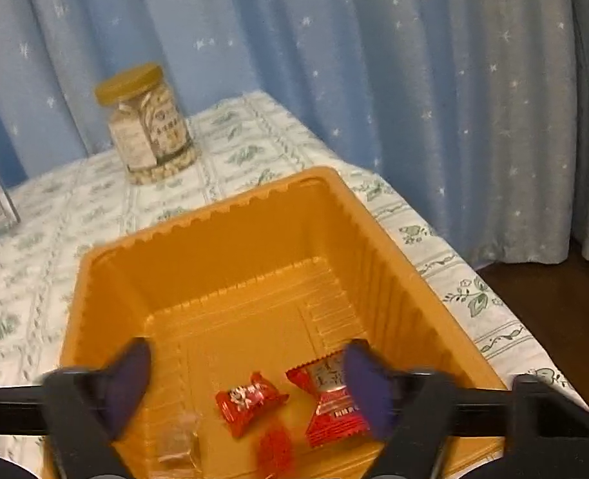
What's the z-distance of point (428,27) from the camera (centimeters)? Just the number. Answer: 87.0
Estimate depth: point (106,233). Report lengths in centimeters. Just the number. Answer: 52.2
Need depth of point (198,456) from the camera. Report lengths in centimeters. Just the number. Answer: 26.5
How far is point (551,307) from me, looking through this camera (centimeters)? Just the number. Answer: 122.9
